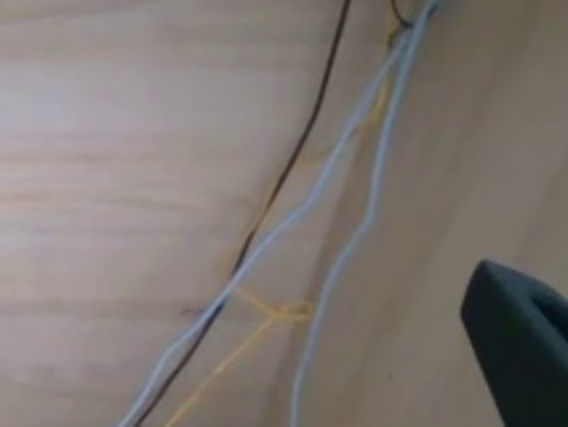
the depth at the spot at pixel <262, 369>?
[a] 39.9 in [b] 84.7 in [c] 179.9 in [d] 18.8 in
[a]
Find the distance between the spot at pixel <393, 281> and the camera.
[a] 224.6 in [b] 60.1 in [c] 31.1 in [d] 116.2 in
[c]
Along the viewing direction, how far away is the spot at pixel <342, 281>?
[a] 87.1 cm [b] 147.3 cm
[a]
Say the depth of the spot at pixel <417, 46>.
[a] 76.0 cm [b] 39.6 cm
[a]
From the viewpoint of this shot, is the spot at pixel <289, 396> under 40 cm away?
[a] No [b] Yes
[a]
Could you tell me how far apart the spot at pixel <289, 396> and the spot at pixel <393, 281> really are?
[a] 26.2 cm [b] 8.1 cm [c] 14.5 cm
[a]
